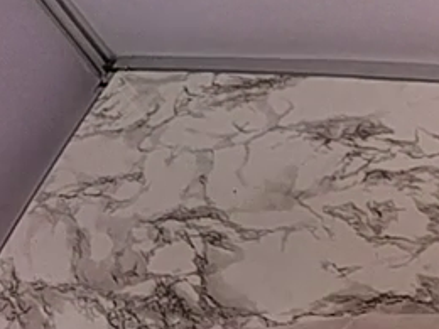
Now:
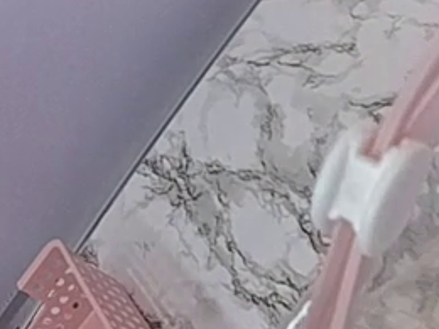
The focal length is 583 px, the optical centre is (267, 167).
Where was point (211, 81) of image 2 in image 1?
[32, 214]
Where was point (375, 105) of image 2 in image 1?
[159, 220]
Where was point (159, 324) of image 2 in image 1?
out of view
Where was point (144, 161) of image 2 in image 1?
out of view
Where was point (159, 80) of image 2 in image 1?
out of view
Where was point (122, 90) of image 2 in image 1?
out of view
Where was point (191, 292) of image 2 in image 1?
out of view
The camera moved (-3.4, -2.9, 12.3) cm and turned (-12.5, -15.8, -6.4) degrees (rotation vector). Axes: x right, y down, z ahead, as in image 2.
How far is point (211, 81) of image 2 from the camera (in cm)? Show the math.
In image 1: (32, 214)
Lens distortion: too large to triangulate
Depth by eye ≈ 61.9 cm
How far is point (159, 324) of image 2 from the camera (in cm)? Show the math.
In image 1: out of view, so can't triangulate
Depth by eye ≈ 49.3 cm
